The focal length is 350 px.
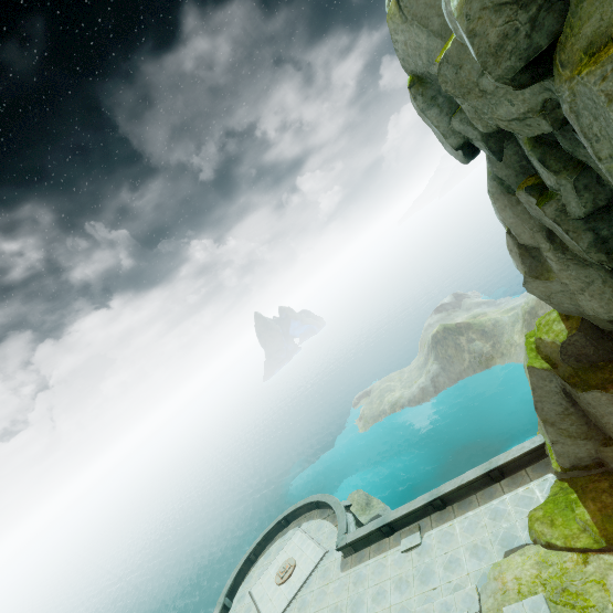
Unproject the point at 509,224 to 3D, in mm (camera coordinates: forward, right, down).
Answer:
(12791, 7405, -2920)

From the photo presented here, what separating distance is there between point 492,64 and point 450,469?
4945 cm

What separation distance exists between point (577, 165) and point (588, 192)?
75cm

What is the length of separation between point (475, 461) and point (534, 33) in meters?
49.3

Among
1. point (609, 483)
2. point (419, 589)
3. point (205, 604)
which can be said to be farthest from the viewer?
point (205, 604)

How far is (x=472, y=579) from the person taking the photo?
50.3 ft

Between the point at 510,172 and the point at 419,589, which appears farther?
the point at 419,589

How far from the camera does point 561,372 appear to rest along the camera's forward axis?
1448cm

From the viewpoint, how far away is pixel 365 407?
6509 cm

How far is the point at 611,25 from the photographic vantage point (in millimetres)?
4098

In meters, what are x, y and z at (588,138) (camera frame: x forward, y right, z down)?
(4.69, 3.74, -2.20)

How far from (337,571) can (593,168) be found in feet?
80.4

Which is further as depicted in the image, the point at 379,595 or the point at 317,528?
the point at 317,528

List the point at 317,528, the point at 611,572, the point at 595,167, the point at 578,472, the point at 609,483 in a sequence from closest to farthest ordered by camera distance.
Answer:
the point at 595,167 < the point at 611,572 < the point at 609,483 < the point at 578,472 < the point at 317,528

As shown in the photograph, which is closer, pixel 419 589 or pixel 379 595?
pixel 419 589

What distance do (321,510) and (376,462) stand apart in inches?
1086

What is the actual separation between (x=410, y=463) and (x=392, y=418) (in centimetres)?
1087

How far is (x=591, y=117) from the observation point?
4501mm

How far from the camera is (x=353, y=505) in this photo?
125 ft

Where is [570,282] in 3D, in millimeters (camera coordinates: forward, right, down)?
(12263, 9301, -814)

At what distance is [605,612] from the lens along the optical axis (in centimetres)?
1083

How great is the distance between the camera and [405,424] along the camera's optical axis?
55237 millimetres

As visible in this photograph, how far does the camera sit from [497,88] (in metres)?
7.32
